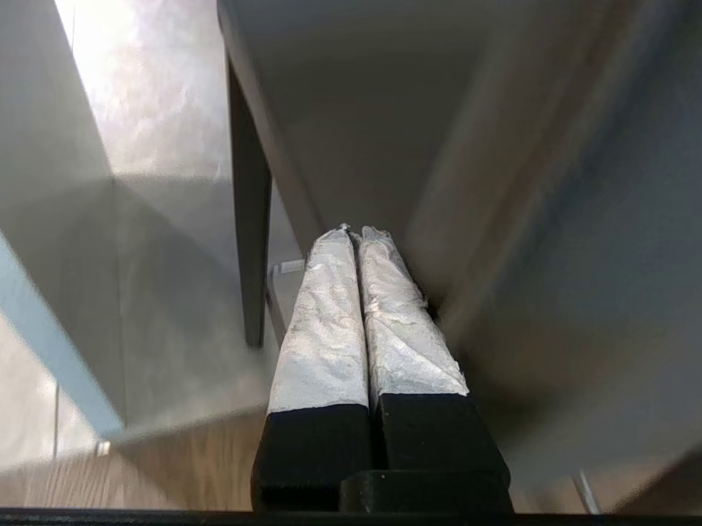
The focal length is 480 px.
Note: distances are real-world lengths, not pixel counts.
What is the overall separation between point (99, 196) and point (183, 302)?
25.7cm

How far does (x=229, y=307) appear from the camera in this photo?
867mm

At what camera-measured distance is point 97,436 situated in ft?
2.23

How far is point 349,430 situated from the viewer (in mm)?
77

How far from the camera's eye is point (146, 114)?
4.004ft

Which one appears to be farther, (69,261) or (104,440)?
(104,440)

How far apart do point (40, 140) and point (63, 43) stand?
0.34m

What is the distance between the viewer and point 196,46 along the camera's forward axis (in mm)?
1483

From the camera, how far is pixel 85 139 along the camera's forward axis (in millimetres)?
824

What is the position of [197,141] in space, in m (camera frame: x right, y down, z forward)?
(-0.392, -0.309, 1.173)

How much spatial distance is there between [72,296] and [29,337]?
85 millimetres

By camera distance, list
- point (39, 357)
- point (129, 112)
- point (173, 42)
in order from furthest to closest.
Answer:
point (173, 42), point (129, 112), point (39, 357)

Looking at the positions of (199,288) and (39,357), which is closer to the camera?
(39,357)

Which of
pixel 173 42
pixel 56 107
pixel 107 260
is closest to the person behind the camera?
pixel 56 107

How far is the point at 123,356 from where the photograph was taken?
0.77 m

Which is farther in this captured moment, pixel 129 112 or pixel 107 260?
pixel 129 112

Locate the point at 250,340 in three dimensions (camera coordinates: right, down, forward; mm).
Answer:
(-174, 132, 800)

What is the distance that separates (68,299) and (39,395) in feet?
0.96

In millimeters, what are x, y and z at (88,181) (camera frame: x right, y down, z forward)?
(-455, -142, 783)

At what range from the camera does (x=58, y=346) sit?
1.628ft

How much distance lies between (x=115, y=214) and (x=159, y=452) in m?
0.54

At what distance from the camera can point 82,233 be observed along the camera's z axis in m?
0.66

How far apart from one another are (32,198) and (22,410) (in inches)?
16.27
